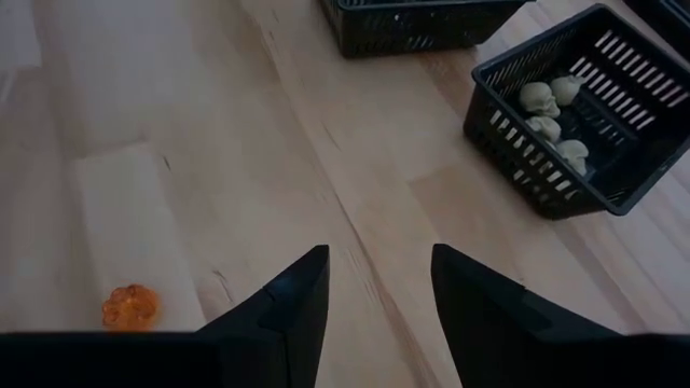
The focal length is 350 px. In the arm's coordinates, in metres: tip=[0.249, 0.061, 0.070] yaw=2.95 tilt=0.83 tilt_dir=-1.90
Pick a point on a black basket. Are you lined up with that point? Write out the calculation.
Black basket: at (626, 114)
Going straight down, the gripper lands at: (344, 302)
Offset right in the picture: about 0.223 m
Offset up in the picture: about 0.146 m
Picture right, in the arm's axes = (cos(yaw), sin(yaw)) = (cos(2.95), sin(2.95)) = (-0.982, 0.190)
Picture up, in the arm's axes = (-sin(yaw), cos(yaw)) = (-0.190, -0.982)
Move = offset right * picture right + offset up * picture up = 0.223 * (-0.982, 0.190) + 0.146 * (-0.190, -0.982) = (-0.247, -0.101) m
Goal = tip + move = (0.249, 0.061) + (-0.247, -0.101) = (0.002, -0.040) m
Length of the move = sqrt((-0.247)^2 + (-0.101)^2) = 0.267 m
Lined up (within 0.02 m)? 0.267 >= 0.02, so no
